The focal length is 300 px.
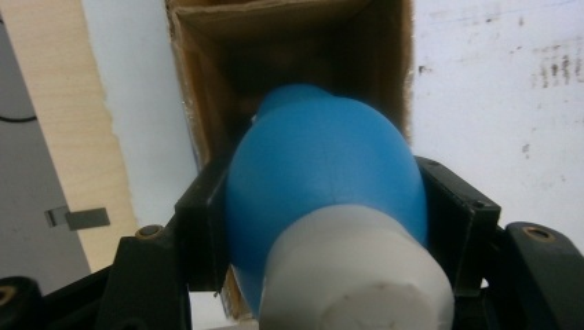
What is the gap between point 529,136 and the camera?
309mm

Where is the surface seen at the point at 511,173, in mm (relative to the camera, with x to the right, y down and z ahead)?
(238, 10, 318)

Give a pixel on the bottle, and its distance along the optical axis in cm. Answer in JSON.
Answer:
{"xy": [324, 165], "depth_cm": 7.2}

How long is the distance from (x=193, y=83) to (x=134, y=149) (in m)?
0.204

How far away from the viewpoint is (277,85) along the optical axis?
0.284 metres

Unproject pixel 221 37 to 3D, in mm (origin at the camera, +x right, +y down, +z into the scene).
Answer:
(-43, -78, 184)

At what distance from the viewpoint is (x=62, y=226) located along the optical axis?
1.064 ft

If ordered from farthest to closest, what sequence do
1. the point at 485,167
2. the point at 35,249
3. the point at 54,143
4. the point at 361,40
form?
the point at 35,249 > the point at 485,167 > the point at 54,143 > the point at 361,40

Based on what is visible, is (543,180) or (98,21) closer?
(98,21)

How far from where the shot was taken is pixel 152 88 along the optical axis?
0.283 meters

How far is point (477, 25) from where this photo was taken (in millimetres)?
281

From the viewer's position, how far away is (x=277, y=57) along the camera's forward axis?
0.913 feet

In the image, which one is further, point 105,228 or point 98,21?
point 105,228

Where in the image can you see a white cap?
[354,274]

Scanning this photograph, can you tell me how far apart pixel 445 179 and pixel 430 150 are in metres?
0.243

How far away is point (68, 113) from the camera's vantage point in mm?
287

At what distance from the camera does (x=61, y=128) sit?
0.290 m
